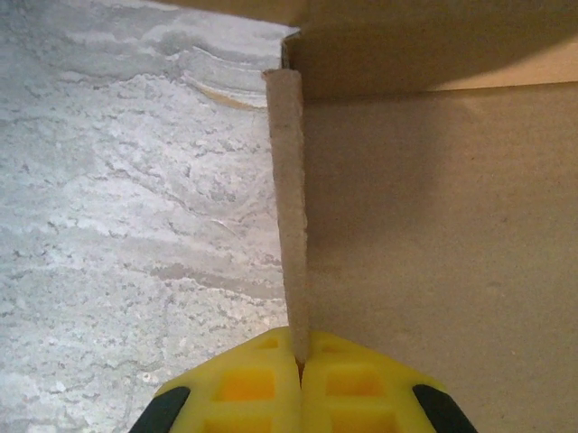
Where does the box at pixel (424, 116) lie vertically with respect to the gripper's line of approach, according to the wrist camera? 5.2 cm up
1.9 cm forward along the gripper axis — would that still leave it short of the box? Reply YES or NO. YES
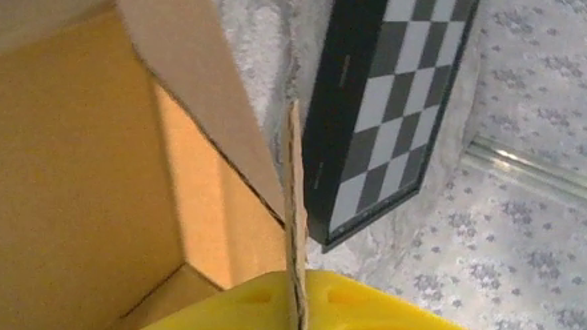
8 cm forward along the gripper axis — would that still leave it short of the box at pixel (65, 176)? Reply YES or NO. YES
